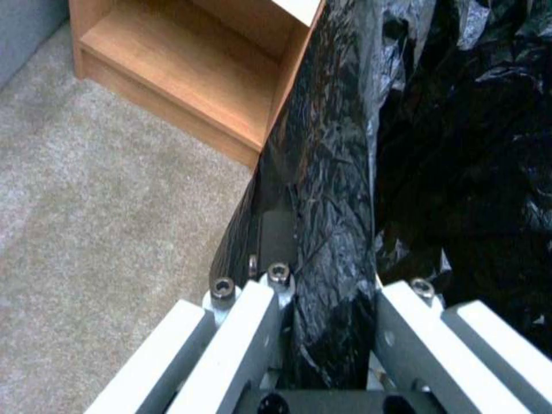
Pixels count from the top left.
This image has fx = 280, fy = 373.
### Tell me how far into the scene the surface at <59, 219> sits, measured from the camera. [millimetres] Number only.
421

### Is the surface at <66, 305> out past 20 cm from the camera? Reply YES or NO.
YES

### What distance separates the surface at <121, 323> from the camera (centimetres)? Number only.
39.6

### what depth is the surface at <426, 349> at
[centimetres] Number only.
6.2

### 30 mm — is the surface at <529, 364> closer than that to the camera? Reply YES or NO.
NO

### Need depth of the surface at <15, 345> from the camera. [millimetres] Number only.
339

